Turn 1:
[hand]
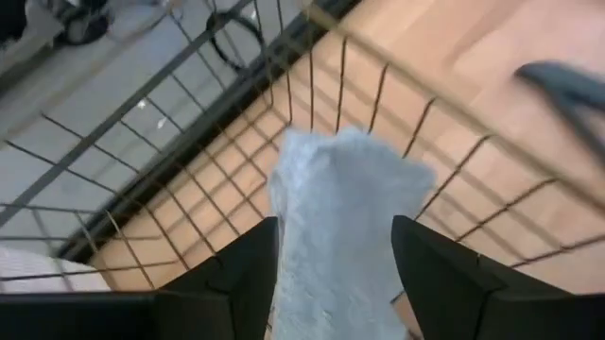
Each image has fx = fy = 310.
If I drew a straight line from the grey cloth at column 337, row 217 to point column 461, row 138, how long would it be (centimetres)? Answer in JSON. {"value_cm": 15.2}
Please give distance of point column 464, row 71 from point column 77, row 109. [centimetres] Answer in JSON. {"value_cm": 187.3}
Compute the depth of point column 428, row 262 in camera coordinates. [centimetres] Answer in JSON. {"value_cm": 7.9}
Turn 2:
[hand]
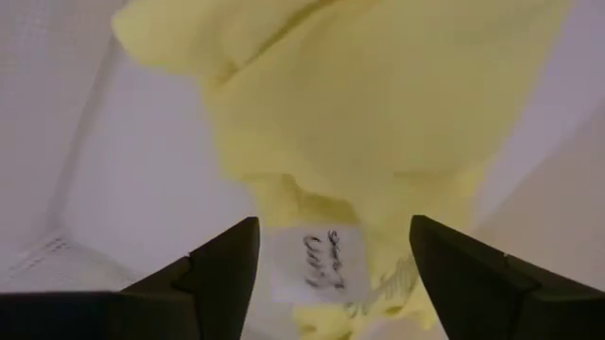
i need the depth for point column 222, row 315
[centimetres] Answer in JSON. {"value_cm": 7.2}
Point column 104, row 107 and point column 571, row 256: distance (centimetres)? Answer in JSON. {"value_cm": 26.4}
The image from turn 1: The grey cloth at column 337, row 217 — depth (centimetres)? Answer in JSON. {"value_cm": 16.2}
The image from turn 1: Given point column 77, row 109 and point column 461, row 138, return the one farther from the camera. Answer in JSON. {"value": "point column 77, row 109"}
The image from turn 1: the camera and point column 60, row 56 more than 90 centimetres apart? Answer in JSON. {"value": true}
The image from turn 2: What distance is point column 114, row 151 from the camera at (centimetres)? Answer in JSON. {"value_cm": 19.4}
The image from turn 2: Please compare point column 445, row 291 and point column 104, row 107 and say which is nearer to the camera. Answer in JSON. {"value": "point column 445, row 291"}
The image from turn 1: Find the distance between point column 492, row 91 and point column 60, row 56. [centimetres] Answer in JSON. {"value_cm": 224.2}
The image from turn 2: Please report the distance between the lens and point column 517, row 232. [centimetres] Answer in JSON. {"value_cm": 17.4}
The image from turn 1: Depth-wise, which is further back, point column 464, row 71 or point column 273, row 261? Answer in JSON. {"value": "point column 464, row 71"}
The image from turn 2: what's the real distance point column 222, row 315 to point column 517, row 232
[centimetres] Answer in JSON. {"value_cm": 17.4}
